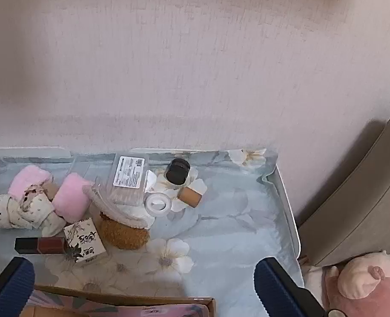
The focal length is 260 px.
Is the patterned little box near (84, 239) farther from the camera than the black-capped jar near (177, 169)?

No

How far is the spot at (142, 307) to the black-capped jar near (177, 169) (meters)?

0.253 meters or so.

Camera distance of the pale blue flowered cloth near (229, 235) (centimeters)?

About 40.5 centimeters.

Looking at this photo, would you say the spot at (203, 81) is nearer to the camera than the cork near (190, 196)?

Yes

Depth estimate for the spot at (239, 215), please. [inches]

I'd say 17.0 inches.

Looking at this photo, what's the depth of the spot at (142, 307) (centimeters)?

About 23.4 centimeters.

